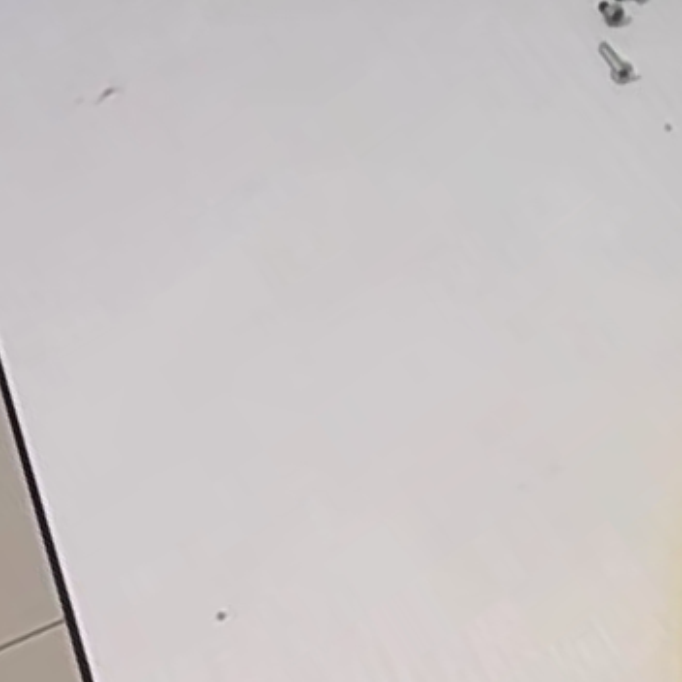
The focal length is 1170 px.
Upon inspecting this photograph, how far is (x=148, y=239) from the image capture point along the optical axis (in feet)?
1.442

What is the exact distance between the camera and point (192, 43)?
42.3cm

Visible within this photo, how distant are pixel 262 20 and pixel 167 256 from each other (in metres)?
0.093

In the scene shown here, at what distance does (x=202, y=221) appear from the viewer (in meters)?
0.426

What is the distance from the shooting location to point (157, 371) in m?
0.450

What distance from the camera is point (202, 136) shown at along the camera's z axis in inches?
16.84

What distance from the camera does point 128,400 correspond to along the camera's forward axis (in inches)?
18.21

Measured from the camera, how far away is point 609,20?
0.365 meters

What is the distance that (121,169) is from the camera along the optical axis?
43.7cm

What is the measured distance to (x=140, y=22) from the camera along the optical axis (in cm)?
42.5

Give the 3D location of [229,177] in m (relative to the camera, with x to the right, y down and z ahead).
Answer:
(-0.040, -0.059, 0.422)

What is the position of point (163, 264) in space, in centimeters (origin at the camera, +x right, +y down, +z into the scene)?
(-6.5, -2.9, 43.9)

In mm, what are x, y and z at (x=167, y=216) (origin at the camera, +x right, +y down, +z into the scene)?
(-63, -46, 432)
